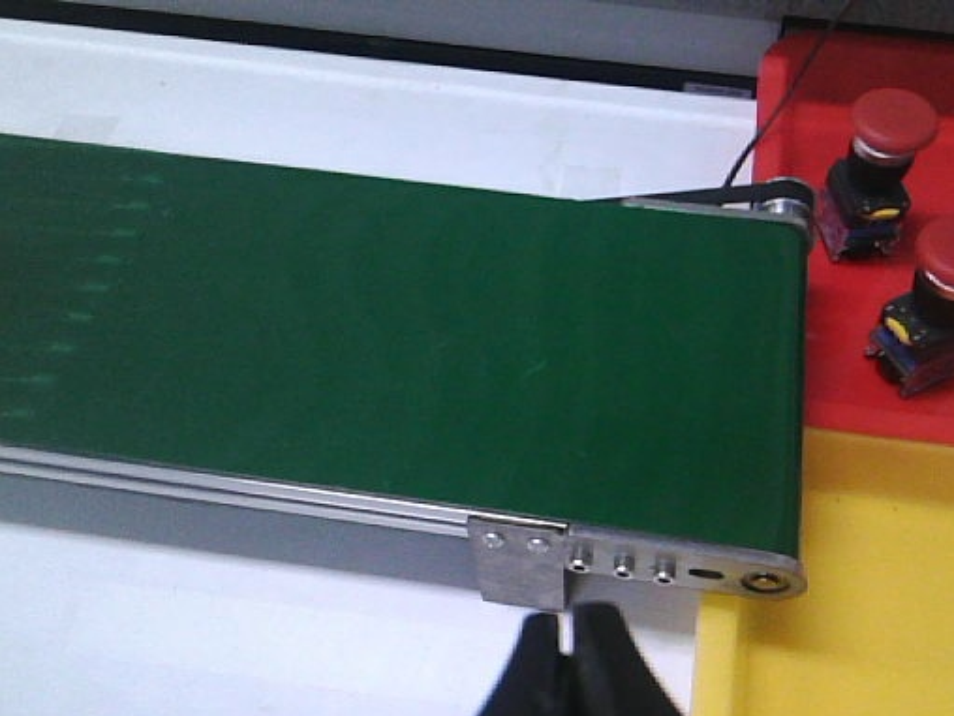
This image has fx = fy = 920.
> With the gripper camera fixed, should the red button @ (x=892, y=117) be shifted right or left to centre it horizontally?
left
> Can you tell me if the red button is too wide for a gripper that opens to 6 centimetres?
no
